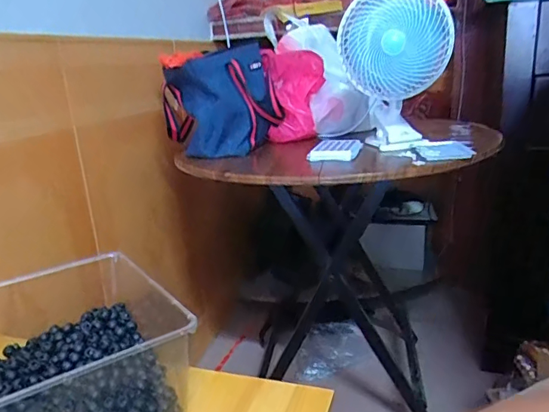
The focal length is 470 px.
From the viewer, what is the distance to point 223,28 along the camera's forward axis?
1352mm

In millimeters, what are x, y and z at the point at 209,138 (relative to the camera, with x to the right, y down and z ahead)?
(-146, -151, 1061)

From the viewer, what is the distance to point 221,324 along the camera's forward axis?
5.707ft

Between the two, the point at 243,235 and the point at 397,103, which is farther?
the point at 243,235

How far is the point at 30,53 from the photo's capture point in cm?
80.7

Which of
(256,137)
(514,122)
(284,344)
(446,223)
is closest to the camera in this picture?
(256,137)

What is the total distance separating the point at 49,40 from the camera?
0.840m

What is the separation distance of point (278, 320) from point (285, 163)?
89.9cm

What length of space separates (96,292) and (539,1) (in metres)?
1.157

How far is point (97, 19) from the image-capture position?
1.665 metres

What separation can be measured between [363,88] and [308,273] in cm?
98.7

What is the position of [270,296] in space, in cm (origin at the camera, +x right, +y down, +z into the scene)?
(-1.7, 34.2, 178.2)

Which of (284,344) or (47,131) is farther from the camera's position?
(284,344)

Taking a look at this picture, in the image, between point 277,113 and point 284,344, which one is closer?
point 277,113

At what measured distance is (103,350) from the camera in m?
0.663

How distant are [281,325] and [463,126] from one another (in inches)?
39.78

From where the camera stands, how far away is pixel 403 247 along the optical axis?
6.223ft

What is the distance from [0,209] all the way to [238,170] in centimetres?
44.9

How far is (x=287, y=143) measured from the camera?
1126mm

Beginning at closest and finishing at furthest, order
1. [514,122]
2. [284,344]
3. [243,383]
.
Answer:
1. [243,383]
2. [514,122]
3. [284,344]

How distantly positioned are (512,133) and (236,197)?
32.99 inches

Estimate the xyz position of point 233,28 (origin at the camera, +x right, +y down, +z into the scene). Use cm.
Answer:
(-11.9, -50.8, 135.4)

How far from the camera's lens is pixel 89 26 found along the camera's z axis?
1.698 m
